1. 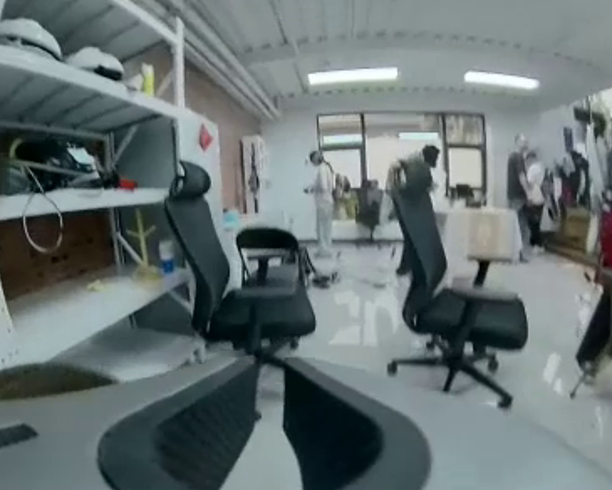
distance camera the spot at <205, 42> Maybe 195 cm.
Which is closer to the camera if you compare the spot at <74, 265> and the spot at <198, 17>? Pretty sure it's the spot at <74, 265>.
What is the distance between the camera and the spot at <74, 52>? I'd say 81 cm.
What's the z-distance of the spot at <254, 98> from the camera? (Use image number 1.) The spot at <254, 98> sits about 353 cm away.
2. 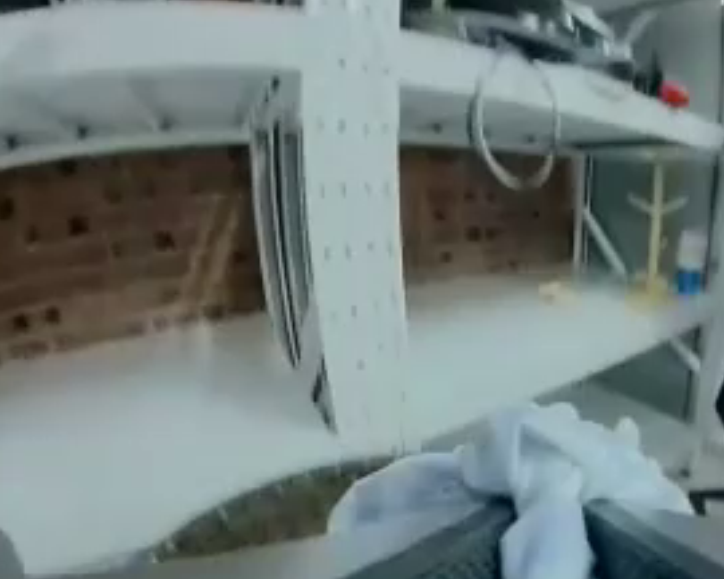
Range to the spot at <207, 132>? Close to 88 cm.
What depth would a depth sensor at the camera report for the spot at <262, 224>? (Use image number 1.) The camera is 293 cm from the spot at <262, 224>.
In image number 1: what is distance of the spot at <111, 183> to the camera Maybe 74 cm.
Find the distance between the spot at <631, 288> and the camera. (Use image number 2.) Roughly 91 cm.
